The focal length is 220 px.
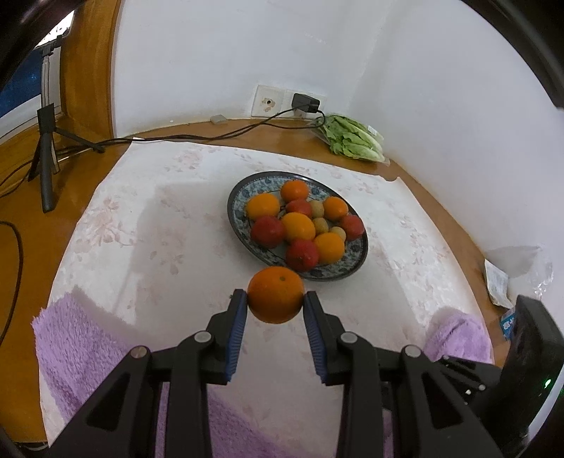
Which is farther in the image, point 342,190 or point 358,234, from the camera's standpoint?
point 342,190

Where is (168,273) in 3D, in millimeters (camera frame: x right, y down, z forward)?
(-94, 29, 178)

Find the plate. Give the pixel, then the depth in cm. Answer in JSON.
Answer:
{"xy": [355, 262], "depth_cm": 22.7}

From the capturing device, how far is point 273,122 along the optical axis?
0.505 meters

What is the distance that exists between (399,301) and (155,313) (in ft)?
0.874

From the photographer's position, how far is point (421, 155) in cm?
53.7

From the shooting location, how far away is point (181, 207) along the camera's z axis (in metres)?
0.232

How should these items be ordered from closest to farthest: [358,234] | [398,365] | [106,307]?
[398,365]
[106,307]
[358,234]

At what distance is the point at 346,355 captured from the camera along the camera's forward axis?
7.1 centimetres

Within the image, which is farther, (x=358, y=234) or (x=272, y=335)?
(x=358, y=234)

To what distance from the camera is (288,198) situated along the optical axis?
0.854 feet

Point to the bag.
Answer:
(496, 285)

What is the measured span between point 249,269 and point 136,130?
14.78 inches

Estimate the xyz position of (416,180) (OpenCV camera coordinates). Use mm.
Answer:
(472, -198, 577)

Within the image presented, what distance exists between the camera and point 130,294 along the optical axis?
0.502 feet

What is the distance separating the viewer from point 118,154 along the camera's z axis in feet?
0.913

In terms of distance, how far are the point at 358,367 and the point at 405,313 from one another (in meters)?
0.215

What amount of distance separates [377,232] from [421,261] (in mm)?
95

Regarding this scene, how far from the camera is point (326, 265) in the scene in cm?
22.6
